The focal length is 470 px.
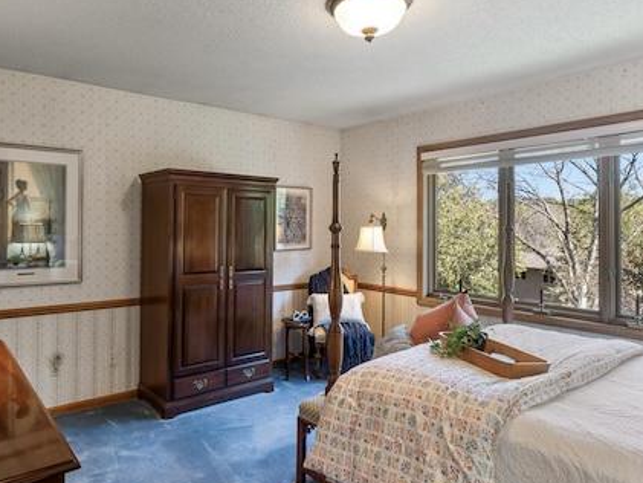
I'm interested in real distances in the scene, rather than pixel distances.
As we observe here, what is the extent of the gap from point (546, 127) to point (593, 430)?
8.69ft

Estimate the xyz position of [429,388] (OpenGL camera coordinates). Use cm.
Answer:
(43, -60, -197)

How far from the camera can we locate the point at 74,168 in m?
3.51

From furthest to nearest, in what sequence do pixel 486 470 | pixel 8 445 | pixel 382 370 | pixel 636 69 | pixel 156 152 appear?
pixel 156 152
pixel 636 69
pixel 382 370
pixel 486 470
pixel 8 445

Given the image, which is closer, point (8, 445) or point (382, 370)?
point (8, 445)

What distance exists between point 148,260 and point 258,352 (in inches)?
48.8

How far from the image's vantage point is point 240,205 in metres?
3.96

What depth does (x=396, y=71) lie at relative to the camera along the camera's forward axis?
345cm

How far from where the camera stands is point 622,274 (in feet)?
11.5

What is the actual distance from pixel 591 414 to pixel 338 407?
0.97 m

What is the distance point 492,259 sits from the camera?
4.20 m

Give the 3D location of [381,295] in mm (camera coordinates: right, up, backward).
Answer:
(588, -553, -4912)

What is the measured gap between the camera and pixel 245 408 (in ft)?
12.4

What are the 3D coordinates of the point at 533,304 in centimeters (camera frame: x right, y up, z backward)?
(167, -50, -394)

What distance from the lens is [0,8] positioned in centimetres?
234

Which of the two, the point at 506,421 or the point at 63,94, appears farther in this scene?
the point at 63,94

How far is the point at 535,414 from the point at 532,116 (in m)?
2.72

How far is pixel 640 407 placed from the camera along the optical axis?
1917 mm

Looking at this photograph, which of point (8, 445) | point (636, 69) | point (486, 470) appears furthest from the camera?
point (636, 69)

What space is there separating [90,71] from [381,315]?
3.41 m

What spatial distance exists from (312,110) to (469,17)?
210 centimetres

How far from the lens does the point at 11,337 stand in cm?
326
